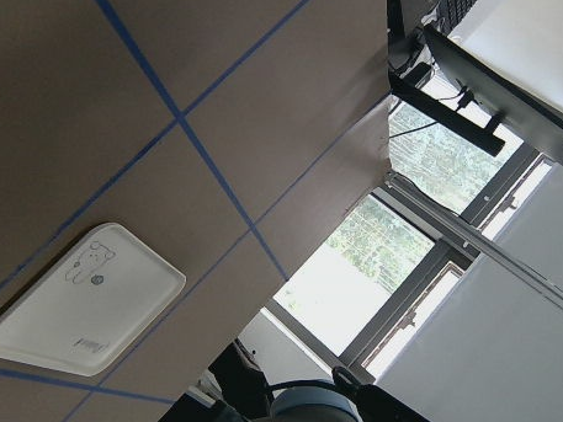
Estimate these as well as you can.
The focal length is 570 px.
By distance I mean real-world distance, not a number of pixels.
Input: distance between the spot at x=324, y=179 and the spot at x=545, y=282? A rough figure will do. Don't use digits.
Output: Sixty-one centimetres
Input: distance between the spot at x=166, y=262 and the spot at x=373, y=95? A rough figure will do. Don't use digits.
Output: Fifty-one centimetres
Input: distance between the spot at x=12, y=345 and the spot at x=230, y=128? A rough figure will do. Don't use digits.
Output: Forty centimetres
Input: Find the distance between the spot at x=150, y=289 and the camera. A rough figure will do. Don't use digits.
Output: Ninety-four centimetres
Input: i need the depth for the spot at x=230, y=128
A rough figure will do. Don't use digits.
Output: Eighty-two centimetres
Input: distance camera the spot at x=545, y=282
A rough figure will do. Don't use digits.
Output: One hundred thirty-three centimetres
